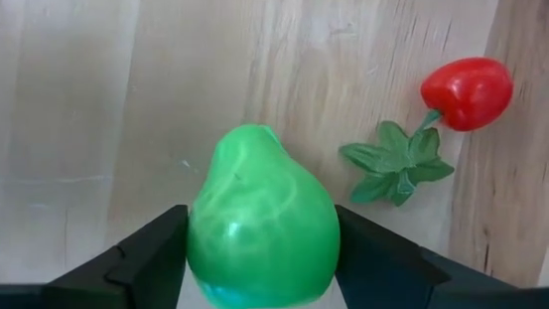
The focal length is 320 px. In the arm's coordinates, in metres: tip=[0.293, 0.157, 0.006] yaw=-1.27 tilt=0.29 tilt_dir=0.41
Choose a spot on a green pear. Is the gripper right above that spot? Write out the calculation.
Green pear: at (261, 231)
Where the gripper would land: (263, 222)
Gap right in the image ~ -0.002 m
Gap up in the image ~ 0.003 m
Image right, in the arm's axes = (cos(yaw), sin(yaw)) = (cos(-1.27), sin(-1.27)) = (0.296, -0.955)
Image up, in the arm's axes = (-sin(yaw), cos(yaw)) = (0.955, 0.296)
Move = gap right * image right + gap up * image up = -0.002 * (0.296, -0.955) + 0.003 * (0.955, 0.296) = (0.002, 0.003) m
Goal = tip + move = (0.293, 0.157) + (0.002, 0.003) = (0.295, 0.160) m
Length of the move = sqrt(0.002**2 + 0.003**2) = 0.004 m
Lined up (within 0.02 m)? 0.004 < 0.02, so yes
